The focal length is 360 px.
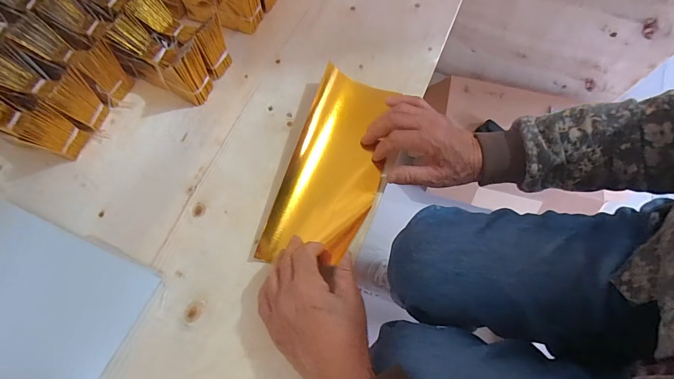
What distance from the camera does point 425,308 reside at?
35.3cm

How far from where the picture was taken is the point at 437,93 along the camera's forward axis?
84.3 cm

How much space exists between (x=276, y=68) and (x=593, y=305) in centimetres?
43.8

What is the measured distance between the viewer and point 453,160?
1.231ft

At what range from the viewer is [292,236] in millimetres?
377

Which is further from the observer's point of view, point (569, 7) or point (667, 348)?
point (569, 7)

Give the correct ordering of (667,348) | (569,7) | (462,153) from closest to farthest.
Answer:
(667,348) < (462,153) < (569,7)

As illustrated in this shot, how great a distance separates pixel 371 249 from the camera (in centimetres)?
76.2

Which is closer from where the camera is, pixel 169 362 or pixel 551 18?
pixel 169 362

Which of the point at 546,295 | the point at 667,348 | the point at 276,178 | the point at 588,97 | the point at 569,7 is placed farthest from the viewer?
the point at 588,97

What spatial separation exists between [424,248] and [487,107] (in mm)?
613

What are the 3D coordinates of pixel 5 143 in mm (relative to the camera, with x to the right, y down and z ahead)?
(-398, -55, 428)

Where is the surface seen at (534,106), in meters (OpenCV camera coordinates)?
(0.465, -0.194, 0.840)

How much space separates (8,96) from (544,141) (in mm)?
583

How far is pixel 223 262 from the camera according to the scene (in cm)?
37.6

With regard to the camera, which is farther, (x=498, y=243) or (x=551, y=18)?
(x=551, y=18)

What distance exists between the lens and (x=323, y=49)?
1.597ft

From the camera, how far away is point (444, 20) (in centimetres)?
50.7

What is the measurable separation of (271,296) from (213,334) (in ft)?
0.265

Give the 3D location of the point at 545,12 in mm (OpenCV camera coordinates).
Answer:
(418, -354, 714)

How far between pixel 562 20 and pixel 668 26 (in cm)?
16.8

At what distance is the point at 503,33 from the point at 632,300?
2.193 ft

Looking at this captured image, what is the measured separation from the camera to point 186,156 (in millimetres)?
430
